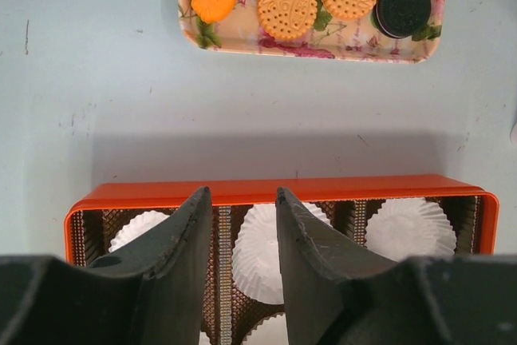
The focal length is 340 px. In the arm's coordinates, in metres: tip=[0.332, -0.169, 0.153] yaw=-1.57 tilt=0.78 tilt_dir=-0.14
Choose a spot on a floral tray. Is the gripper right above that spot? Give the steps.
Floral tray: pixel (340, 39)
Spot straight below the gripper: (221, 157)
Offset right in the image ≈ 0.099 m
Offset up in the image ≈ 0.098 m
Image right, in the arm's axes = (cos(yaw), sin(yaw)) = (cos(-1.57), sin(-1.57)) = (0.001, -1.000)
Image up, in the arm's axes = (-sin(yaw), cos(yaw)) = (1.000, 0.001)
Move = offset right × image right + offset up × image up = 0.099 × (0.001, -1.000) + 0.098 × (1.000, 0.001) = (0.098, -0.099) m
Target = tip + move = (0.332, -0.169) + (0.098, -0.099) = (0.430, -0.268) m
Length of the move = √(0.098² + (-0.099)²) = 0.139 m
Lined up (within 0.02 m)? 0.139 ≥ 0.02, so no
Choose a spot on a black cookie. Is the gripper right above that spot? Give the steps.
Black cookie: pixel (403, 3)
Spot straight below the gripper: (221, 157)
Offset right in the image ≈ 0.146 m
Offset up in the image ≈ 0.125 m
Image right, in the arm's axes = (cos(yaw), sin(yaw)) = (cos(-1.57), sin(-1.57)) = (0.001, -1.000)
Image up, in the arm's axes = (-sin(yaw), cos(yaw)) = (1.000, 0.001)
Move = offset right × image right + offset up × image up = 0.146 × (0.001, -1.000) + 0.125 × (1.000, 0.001) = (0.125, -0.146) m
Target = tip + move = (0.332, -0.169) + (0.125, -0.146) = (0.457, -0.315) m
Length of the move = √(0.125² + (-0.146)²) = 0.192 m
Lined up (within 0.02 m)? 0.192 ≥ 0.02, so no
